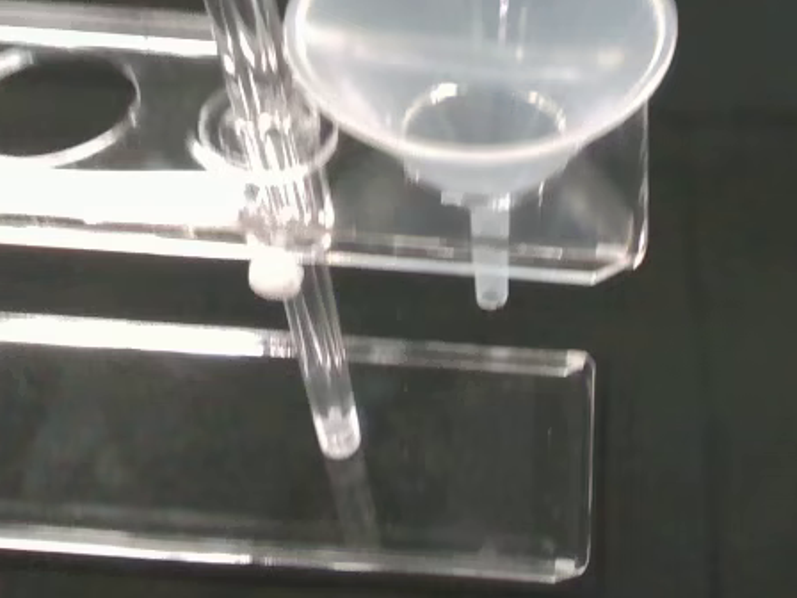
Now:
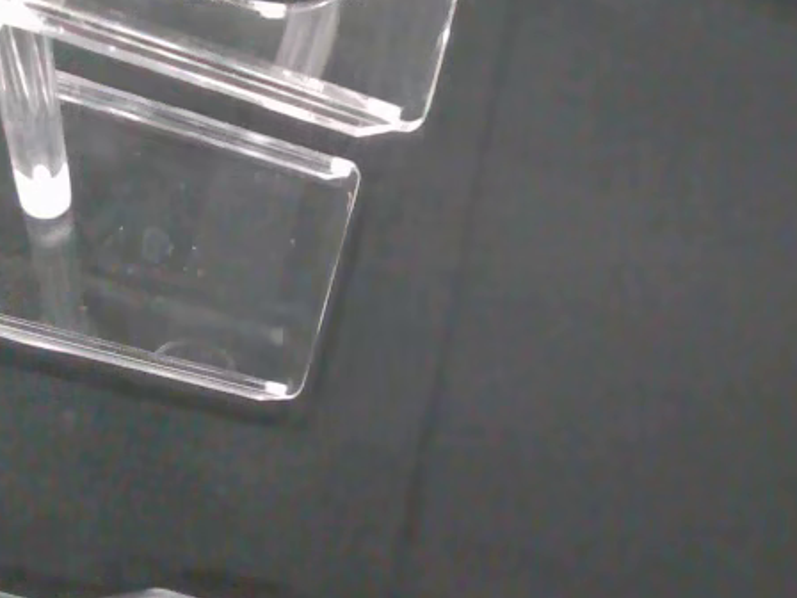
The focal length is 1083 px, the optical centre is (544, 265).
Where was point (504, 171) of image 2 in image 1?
[721, 331]
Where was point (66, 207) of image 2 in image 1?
[358, 443]
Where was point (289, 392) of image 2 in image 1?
[577, 566]
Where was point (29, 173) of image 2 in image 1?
[325, 416]
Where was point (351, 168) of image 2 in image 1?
[584, 358]
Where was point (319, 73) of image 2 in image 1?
[552, 239]
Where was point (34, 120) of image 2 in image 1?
[326, 368]
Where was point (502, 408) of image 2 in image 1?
[779, 550]
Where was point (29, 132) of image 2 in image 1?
[322, 379]
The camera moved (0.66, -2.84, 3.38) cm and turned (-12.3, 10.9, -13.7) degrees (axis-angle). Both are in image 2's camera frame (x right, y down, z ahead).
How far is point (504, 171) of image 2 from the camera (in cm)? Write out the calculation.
Same point in image 1: (721, 331)
Lens distortion: small
With the camera's turn undone = (721, 331) rotated by (12.3, -10.9, 13.7) degrees = (522, 115)
Disparity in y = 115 - 171 = -56 px
Pixels from centre = 115 - 265 = -150 px
Depth = (focal length * move down - pixels from centre * move ahead) / disparity = (1083 * (-2.84) - (-150) * 3.38) / (-56) = (-3075.72 - (-507)) / (-56) = -2568.72 / (-56) = 45.9 cm
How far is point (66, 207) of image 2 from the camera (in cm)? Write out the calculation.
Same point in image 1: (358, 443)
Lens distortion: small
With the camera's turn undone = (358, 443) rotated by (12.3, -10.9, 13.7) degrees = (128, 137)
Disparity in y = 137 - 207 = -70 px
Pixels from centre = 137 - 265 = -128 px
Depth = (focal length * move down - pixels from centre * move ahead) / disparity = (1083 * (-2.84) - (-128) * 3.38) / (-70) = (-3075.72 - (-432.64)) / (-70) = -2643.08 / (-70) = 37.8 cm
